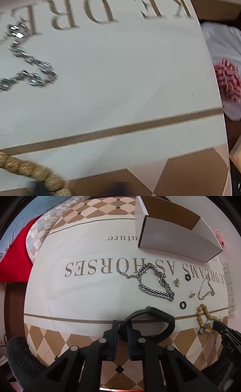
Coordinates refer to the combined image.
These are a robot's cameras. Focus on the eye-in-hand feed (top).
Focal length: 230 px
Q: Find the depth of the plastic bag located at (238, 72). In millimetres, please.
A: The camera is 489 millimetres from the plastic bag located at (238, 72).
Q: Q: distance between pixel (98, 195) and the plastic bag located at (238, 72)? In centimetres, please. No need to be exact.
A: 49 centimetres or so.
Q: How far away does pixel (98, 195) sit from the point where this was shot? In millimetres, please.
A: It's 120 millimetres away.
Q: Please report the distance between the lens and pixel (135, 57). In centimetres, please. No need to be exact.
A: Close to 15 centimetres.
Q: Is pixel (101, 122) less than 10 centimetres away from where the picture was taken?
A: No.
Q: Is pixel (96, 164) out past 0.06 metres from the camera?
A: Yes.
